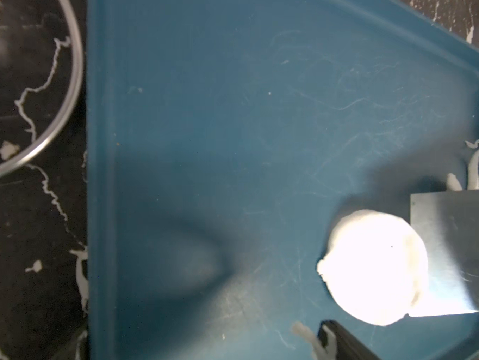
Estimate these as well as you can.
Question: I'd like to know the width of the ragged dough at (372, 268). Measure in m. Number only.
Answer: 0.074

